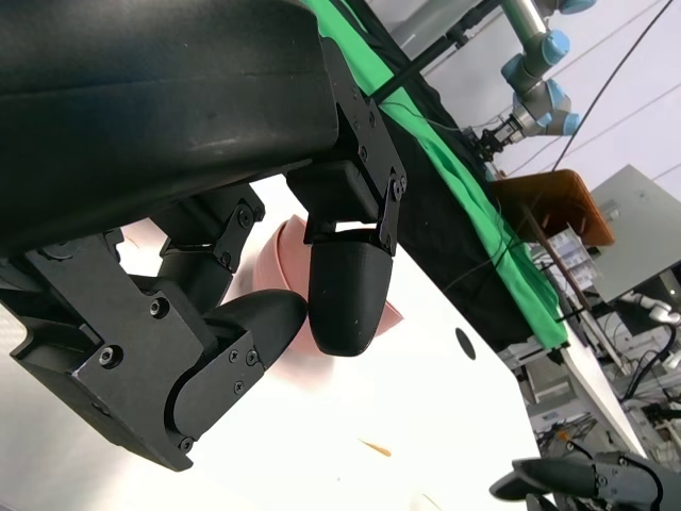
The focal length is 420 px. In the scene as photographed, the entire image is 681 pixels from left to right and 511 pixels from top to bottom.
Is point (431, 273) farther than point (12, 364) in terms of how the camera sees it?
Yes

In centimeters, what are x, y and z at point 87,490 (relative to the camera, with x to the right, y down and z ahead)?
(-11.2, 10.2, 18.1)

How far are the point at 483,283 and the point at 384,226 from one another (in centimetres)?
93.4

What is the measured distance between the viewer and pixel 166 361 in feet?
0.279

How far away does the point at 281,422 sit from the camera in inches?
11.26

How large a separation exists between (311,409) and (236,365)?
0.228 m

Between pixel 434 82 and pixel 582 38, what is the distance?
604 mm

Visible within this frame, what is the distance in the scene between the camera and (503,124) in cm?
127.9

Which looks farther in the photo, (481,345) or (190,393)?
(481,345)

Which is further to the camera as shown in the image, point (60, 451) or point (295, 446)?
point (295, 446)

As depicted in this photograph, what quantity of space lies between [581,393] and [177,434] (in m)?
1.554

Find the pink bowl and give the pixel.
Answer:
(279,257)

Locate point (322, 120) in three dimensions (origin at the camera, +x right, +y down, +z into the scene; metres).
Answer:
(-0.005, -0.031, 0.096)

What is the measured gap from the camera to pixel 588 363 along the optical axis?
1563 mm

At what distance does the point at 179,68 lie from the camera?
64 millimetres

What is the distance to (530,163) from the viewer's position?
1.764 metres

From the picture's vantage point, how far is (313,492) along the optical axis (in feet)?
0.899

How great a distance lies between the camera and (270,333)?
119 mm
